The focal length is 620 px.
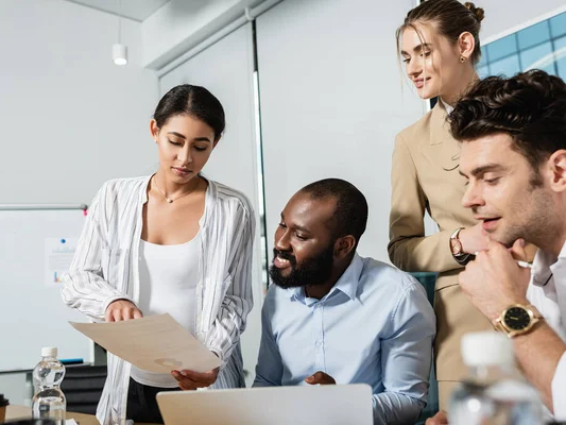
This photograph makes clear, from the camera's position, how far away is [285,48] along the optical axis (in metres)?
3.78

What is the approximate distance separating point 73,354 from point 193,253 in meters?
2.63

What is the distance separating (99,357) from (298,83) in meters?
2.22

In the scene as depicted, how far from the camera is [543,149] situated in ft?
3.88

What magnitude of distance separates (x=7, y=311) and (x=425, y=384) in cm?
320

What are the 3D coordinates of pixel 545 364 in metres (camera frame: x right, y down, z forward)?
(0.41, 0.24, 0.96)

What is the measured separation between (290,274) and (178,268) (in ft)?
1.06

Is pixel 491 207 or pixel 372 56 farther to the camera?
pixel 372 56

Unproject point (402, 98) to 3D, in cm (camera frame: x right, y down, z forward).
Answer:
(57, -55, 296)

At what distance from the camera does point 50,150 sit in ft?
14.2

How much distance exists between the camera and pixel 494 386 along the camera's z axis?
608mm

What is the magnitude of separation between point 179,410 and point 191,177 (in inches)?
40.2

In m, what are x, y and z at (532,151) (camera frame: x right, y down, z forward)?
(0.48, -0.12, 1.18)

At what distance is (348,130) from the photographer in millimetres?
3268

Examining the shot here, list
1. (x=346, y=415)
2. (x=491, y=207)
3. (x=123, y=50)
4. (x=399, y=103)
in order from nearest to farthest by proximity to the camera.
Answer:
(x=346, y=415), (x=491, y=207), (x=399, y=103), (x=123, y=50)

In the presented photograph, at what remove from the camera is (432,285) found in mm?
2152

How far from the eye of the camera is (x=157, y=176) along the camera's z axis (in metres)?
1.97

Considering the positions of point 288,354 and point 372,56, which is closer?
point 288,354

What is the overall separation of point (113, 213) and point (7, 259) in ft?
8.29

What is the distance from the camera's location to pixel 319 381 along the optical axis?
1301mm

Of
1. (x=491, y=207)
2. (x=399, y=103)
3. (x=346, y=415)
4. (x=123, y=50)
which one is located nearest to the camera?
(x=346, y=415)

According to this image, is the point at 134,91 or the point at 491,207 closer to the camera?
the point at 491,207

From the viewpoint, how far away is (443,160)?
5.50ft
